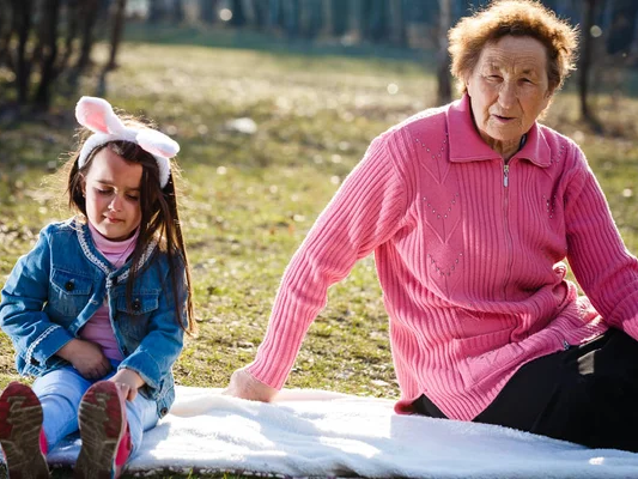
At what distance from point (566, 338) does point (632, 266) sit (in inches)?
15.9

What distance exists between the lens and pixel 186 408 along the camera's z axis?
11.5ft

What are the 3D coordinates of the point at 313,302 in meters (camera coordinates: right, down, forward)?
(-0.02, 0.22, 3.44)

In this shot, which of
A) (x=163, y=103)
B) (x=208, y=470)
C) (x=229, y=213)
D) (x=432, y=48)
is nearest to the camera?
(x=208, y=470)

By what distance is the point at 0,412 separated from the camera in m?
2.66

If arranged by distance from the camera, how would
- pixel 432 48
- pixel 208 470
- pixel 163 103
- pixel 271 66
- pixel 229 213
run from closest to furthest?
pixel 208 470
pixel 229 213
pixel 163 103
pixel 271 66
pixel 432 48

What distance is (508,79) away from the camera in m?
3.30

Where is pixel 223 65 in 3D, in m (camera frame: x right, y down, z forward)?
(-1.85, -3.36, 19.03)

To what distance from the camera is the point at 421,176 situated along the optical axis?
11.0ft

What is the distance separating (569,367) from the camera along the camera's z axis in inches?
126

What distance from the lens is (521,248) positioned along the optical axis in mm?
3360

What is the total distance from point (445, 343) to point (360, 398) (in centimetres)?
53

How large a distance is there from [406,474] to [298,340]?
0.65 meters

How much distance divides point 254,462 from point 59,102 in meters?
9.55

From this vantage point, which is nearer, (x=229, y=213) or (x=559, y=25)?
(x=559, y=25)

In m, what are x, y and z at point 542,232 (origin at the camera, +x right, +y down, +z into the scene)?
(0.77, -0.02, 3.40)

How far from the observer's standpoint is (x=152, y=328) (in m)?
3.20

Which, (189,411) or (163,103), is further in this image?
(163,103)

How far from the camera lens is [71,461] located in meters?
2.93

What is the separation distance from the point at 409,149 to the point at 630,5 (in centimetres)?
2082

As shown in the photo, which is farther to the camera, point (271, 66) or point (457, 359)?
point (271, 66)

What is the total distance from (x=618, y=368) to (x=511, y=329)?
1.25ft

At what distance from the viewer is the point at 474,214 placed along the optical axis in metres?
3.34
